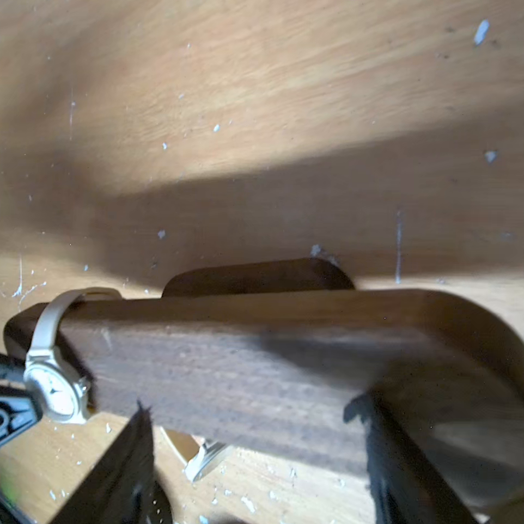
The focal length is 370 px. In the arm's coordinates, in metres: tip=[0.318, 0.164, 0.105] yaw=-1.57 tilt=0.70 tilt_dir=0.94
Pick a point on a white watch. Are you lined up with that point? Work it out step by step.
White watch: pixel (53, 378)
Going straight down, the gripper lands at: (278, 404)
Gap right in the image ≈ -0.110 m
Gap up in the image ≈ -0.021 m, ignoring height (the point only appears above the landing spot because of the viewpoint)
Image right, in the arm's axes = (cos(yaw), sin(yaw)) = (cos(-1.57), sin(-1.57)) = (0.001, -1.000)
Image up, in the arm's axes = (-sin(yaw), cos(yaw)) = (1.000, 0.001)
Move = gap right × image right + gap up × image up = -0.110 × (0.001, -1.000) + (-0.021) × (1.000, 0.001) = (-0.021, 0.110) m
Target = tip + move = (0.318, 0.164) + (-0.021, 0.110) = (0.297, 0.274) m
Distance to move = √((-0.021)² + 0.110²) = 0.112 m
Lined up (within 0.02 m)? 0.112 ≥ 0.02, so no
